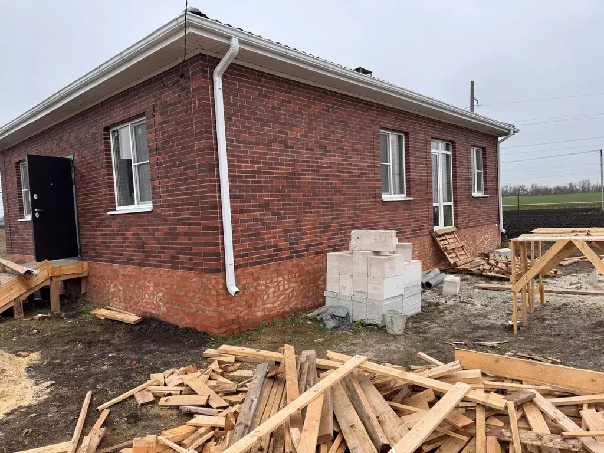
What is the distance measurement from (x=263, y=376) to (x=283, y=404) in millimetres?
508

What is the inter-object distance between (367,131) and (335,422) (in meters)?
6.33

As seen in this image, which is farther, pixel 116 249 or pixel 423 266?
pixel 423 266

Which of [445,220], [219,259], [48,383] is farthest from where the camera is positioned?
[445,220]

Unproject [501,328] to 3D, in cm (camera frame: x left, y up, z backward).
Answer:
(-285, -145, -589)

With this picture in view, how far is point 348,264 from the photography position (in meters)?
6.38

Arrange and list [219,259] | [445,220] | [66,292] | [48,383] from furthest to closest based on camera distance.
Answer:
[445,220] → [66,292] → [219,259] → [48,383]

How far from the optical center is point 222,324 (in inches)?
223

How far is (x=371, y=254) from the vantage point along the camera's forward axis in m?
6.15

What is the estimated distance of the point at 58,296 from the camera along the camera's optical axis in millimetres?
7871

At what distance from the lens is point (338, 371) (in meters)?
3.34

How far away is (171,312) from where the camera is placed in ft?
20.7

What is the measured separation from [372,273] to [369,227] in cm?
228

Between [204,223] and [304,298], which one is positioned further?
[304,298]

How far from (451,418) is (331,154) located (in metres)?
5.27

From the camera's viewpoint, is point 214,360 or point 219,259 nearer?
point 214,360

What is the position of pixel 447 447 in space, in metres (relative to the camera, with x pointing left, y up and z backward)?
(-0.98, -1.49, -2.77)

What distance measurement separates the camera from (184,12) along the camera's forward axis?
4.74 metres

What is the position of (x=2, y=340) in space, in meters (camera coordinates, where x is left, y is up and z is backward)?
(4.59, -1.75, -6.32)

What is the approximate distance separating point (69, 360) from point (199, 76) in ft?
13.3

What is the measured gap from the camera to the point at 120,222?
723cm

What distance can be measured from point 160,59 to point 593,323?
23.3 feet

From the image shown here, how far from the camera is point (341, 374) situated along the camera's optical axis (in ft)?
10.7
